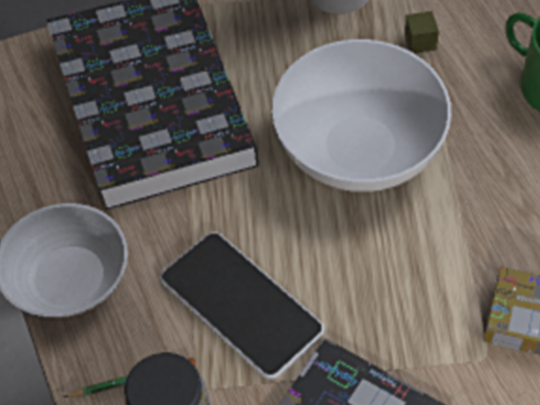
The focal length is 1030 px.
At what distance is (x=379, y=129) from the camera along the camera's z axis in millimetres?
1111

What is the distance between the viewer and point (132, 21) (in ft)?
3.827

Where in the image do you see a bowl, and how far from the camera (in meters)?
[61, 260], 1.042 meters

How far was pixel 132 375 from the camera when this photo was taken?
2.735 feet

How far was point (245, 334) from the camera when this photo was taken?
980mm

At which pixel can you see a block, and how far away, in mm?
[422, 32], 1147 mm

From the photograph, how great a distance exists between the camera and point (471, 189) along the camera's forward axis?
1069 mm
